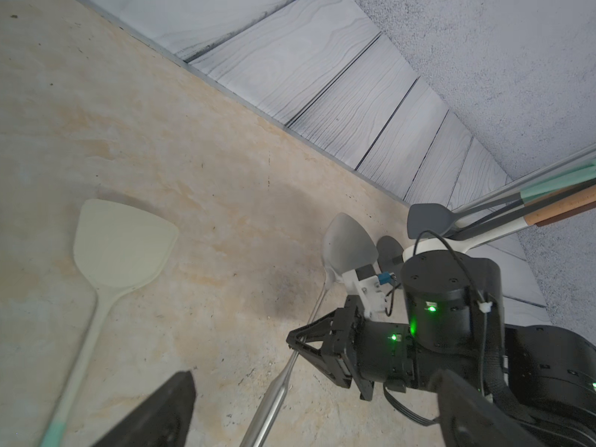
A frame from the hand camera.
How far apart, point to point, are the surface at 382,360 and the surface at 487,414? 17.2 centimeters
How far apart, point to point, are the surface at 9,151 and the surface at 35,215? 7.4 centimeters
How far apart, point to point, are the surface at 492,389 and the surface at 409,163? 62.9 centimeters
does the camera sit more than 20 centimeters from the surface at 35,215 Yes
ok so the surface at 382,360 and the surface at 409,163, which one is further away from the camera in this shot The surface at 409,163
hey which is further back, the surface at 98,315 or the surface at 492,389 The surface at 98,315
